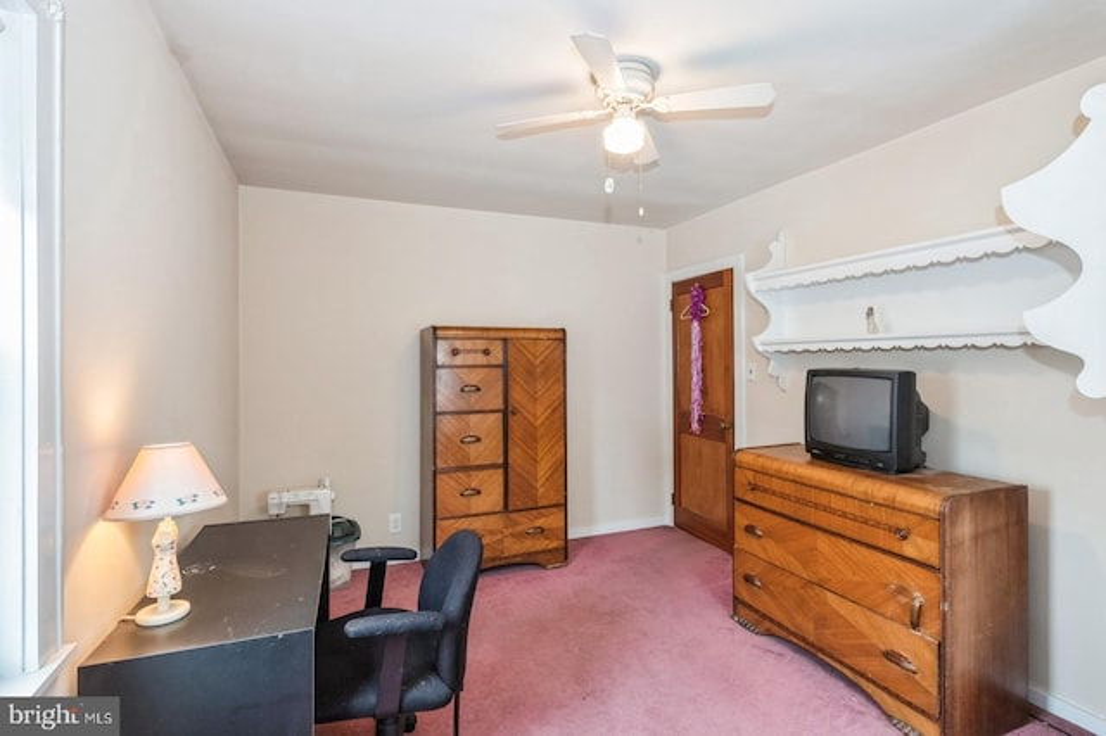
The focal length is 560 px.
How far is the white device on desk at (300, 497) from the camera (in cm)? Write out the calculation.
Edge pixels: (266, 498), (334, 496)
Actual size ≈ 41.8 cm
Size in pixels = √((334 − 266)² + (498 − 496)²) = 68 px
Distance = focal length × actual size / size in pixels = 560 × 41.8 / 68 = 344.2 cm
